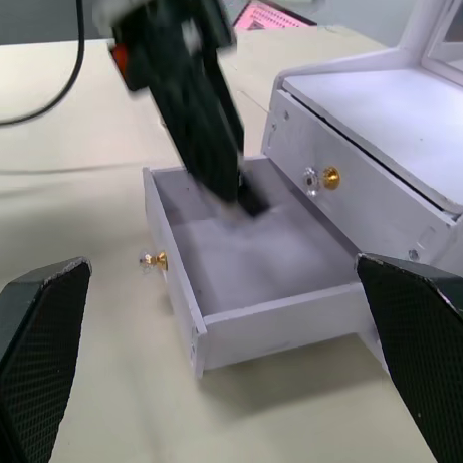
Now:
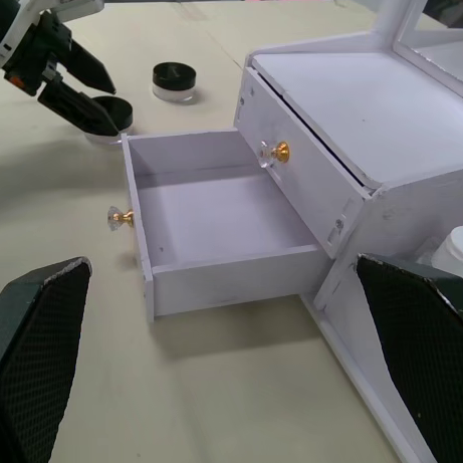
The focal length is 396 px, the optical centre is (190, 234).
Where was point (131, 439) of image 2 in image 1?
out of view
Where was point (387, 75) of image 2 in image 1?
[426, 91]
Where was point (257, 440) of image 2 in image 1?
out of view
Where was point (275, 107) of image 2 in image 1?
[318, 131]
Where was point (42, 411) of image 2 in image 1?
on the gripper
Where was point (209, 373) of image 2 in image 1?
[272, 435]
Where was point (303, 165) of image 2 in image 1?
[360, 191]
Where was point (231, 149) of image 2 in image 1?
[260, 177]
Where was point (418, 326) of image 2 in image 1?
on the gripper
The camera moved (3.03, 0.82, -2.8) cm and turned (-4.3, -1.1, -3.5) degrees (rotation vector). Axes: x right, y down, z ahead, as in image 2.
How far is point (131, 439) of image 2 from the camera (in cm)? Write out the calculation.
Match in image 1: out of view, so can't triangulate
Depth by eye ≈ 21.5 cm
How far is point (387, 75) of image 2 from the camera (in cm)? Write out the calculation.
Match in image 1: (426, 91)
Lens distortion: small
Corrected for the turn = (426, 91) rotated by (4.3, 1.1, 3.5) degrees = (453, 70)
Shift in x = 453 - 387 = 66 px
Pixels from centre = 453 - 190 = 263 px
Depth = (focal length · move right - pixels from centre · move ahead) / shift = (396 · 3.03 - 263 · (-2.8)) / 66 = (1199.88 - (-736.4)) / 66 = 1936.28 / 66 = 29.3 cm
